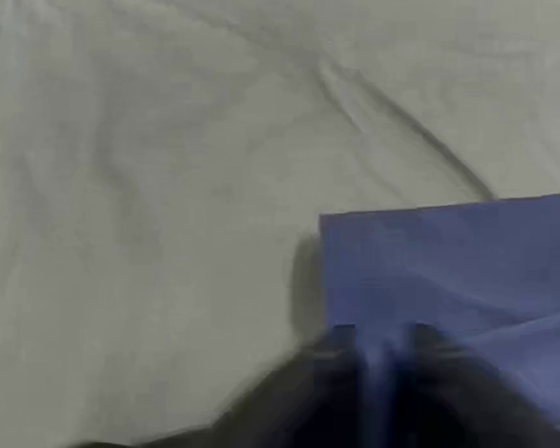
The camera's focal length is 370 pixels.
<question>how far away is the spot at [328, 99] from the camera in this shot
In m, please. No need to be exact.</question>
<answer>0.24</answer>
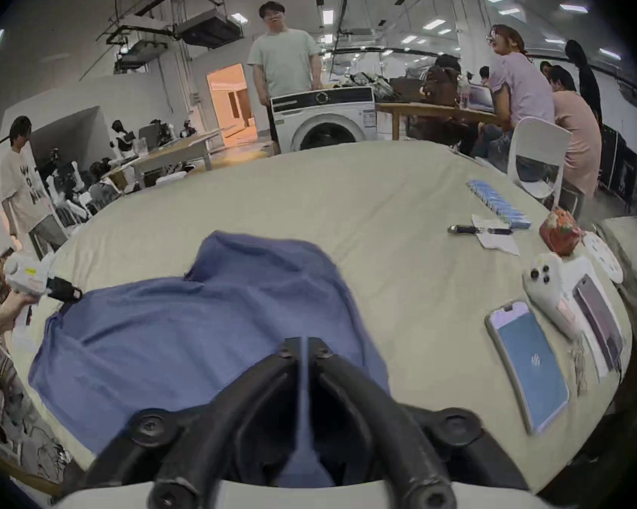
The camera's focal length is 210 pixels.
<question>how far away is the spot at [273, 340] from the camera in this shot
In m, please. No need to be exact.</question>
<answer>0.19</answer>
